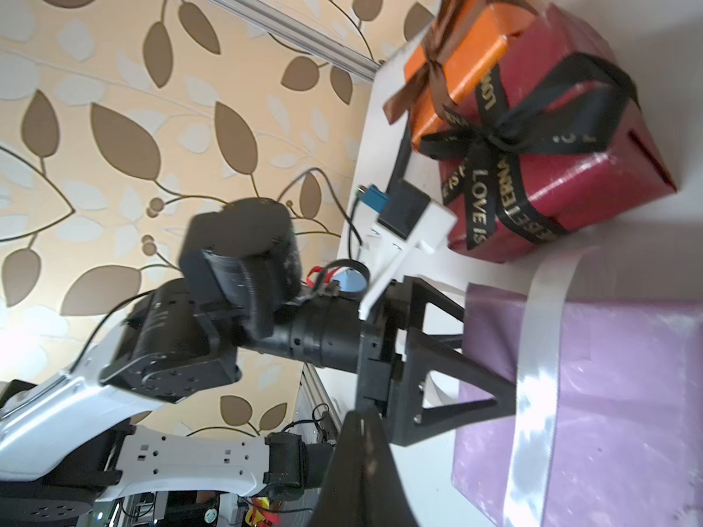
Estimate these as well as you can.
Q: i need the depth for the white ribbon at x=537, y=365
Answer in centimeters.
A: Roughly 17.0 centimeters.
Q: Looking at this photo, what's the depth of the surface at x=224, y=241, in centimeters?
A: Estimated at 18.7 centimeters.
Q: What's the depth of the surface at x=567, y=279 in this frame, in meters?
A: I'd estimate 0.165 meters.
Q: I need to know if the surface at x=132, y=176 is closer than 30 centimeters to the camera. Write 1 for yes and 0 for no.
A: 0
